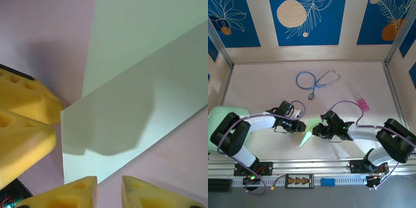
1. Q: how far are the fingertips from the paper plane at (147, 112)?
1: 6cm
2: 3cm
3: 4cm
3
